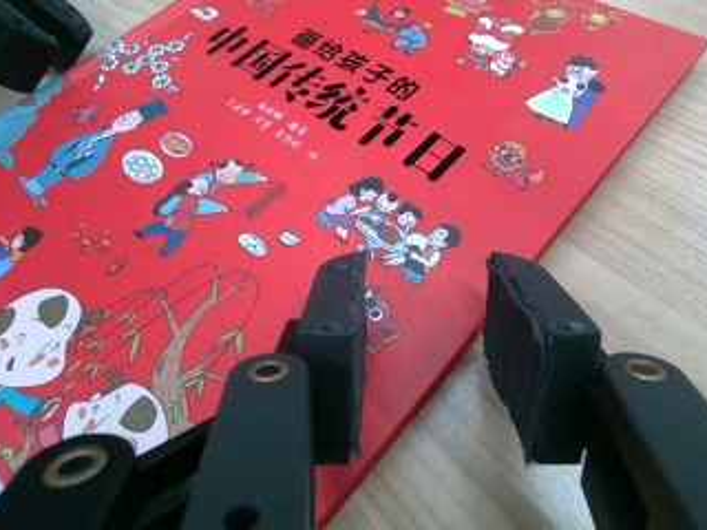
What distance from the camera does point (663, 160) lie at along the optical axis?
0.448 feet

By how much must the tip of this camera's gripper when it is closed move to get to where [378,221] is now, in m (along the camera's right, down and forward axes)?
(-0.011, -0.017, 0.008)

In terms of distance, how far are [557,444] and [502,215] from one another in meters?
0.06

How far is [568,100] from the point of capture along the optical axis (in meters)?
0.14

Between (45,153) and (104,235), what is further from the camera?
(45,153)

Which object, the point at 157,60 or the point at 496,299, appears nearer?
the point at 496,299

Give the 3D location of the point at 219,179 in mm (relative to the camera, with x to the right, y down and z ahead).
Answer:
(-38, -25, 142)

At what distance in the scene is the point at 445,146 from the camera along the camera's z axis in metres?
0.13

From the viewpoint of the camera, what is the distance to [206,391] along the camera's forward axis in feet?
0.32

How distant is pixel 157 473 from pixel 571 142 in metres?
0.12

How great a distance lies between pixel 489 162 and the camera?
128 mm

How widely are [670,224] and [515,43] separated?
0.262ft

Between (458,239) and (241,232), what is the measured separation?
0.05 metres

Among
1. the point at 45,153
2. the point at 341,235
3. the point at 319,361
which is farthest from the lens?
the point at 45,153

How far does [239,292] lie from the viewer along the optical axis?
0.11 meters

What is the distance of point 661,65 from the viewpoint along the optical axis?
0.476 feet

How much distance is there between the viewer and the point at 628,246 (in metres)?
0.12

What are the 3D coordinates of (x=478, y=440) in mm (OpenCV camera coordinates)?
(28, 40, 107)

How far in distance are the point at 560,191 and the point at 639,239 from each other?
2.8cm

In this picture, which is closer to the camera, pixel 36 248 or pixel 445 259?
pixel 445 259

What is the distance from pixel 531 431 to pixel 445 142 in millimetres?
87

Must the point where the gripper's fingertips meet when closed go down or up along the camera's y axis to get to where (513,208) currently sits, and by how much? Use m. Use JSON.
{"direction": "up", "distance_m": 0.020}

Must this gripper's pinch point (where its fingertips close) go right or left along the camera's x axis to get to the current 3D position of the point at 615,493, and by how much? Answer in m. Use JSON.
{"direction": "right", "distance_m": 0.018}

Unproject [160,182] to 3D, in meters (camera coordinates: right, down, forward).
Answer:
(-0.058, -0.025, 0.150)

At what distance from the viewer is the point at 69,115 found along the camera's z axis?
0.17 metres

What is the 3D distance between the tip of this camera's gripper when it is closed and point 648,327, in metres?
0.06

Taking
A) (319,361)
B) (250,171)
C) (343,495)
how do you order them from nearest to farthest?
(319,361) → (343,495) → (250,171)
